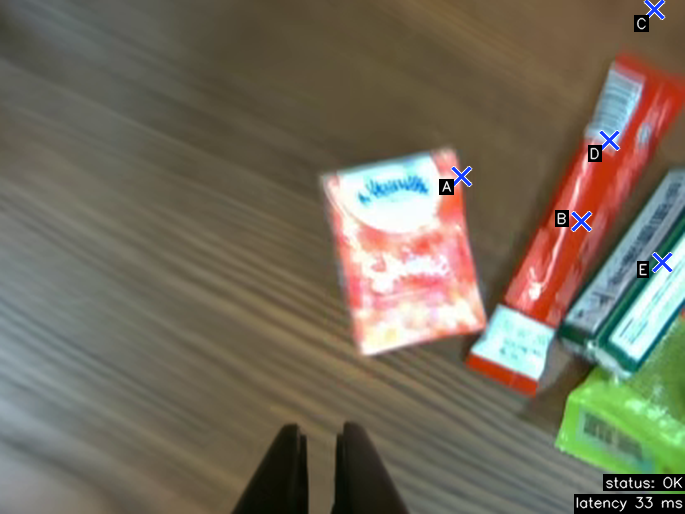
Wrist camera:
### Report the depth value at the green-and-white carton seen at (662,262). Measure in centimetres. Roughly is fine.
Roughly 22 centimeters

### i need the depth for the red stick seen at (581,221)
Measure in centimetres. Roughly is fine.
Roughly 24 centimeters

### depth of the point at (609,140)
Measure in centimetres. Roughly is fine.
Roughly 24 centimeters

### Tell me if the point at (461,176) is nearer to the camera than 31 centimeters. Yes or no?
Yes

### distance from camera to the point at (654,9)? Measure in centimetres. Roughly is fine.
Roughly 24 centimeters

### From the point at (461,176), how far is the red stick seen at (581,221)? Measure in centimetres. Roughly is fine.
Roughly 5 centimeters

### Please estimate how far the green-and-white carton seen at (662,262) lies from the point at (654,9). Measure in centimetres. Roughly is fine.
Roughly 12 centimeters

